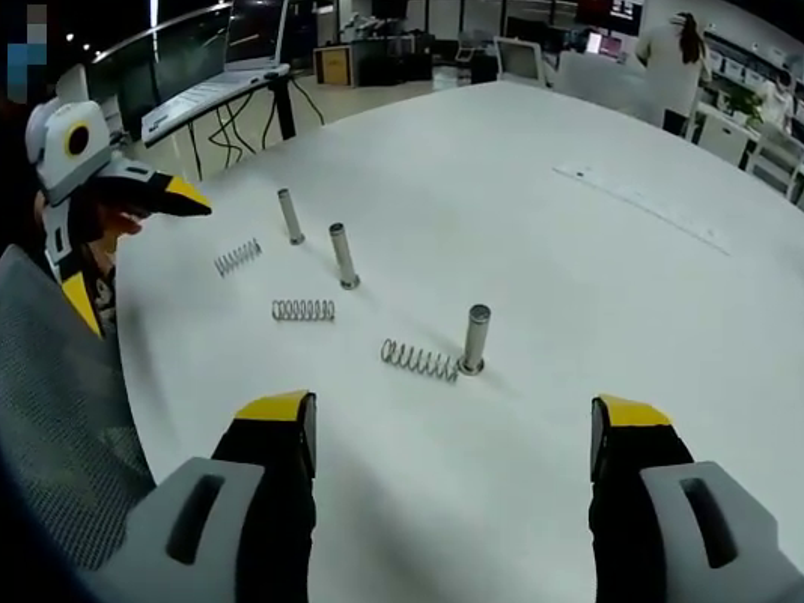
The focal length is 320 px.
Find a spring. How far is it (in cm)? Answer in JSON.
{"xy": [423, 361], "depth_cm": 20.9}
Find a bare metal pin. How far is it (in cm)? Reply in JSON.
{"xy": [295, 236], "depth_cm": 29.5}
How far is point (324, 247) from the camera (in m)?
0.296
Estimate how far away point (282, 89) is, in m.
0.572
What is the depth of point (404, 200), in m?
0.361
